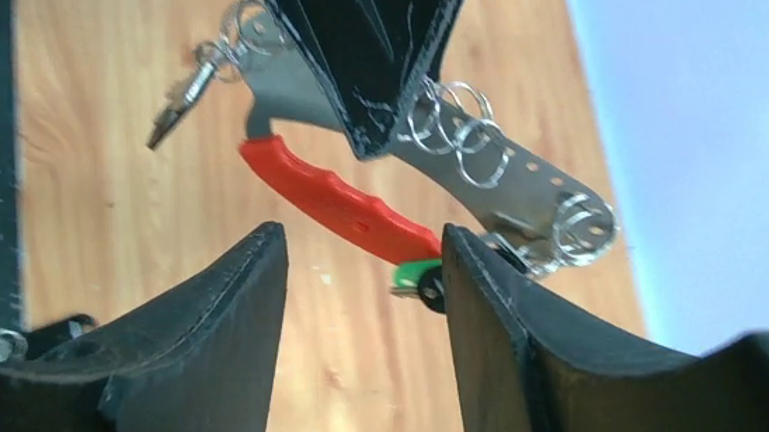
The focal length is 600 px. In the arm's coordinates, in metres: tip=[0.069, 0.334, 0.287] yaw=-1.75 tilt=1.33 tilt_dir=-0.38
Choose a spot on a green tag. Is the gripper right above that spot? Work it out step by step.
Green tag: pixel (410, 271)
Spot straight below the gripper: (61, 327)
Gap right in the picture ≈ 0.081 m
Gap up in the picture ≈ 0.011 m
Picture right, in the arm's axes = (cos(yaw), sin(yaw)) = (cos(-1.75), sin(-1.75)) = (-0.178, -0.984)
Picture up, in the arm's axes = (-sin(yaw), cos(yaw)) = (0.984, -0.178)
Move = gap right * picture right + gap up * picture up = 0.081 * (-0.178, -0.984) + 0.011 * (0.984, -0.178) = (-0.004, -0.082) m
Goal = tip + move = (0.069, 0.334) + (-0.004, -0.082) = (0.065, 0.252) m
Distance to move = sqrt((-0.004)^2 + (-0.082)^2) = 0.082 m
Lined up (within 0.02 m)? 0.082 >= 0.02, so no
